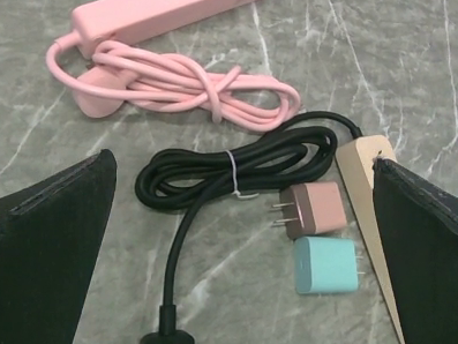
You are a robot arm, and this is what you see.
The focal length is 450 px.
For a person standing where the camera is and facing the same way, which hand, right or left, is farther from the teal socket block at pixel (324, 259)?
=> left
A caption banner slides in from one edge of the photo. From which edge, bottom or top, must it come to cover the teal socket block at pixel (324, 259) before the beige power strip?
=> bottom
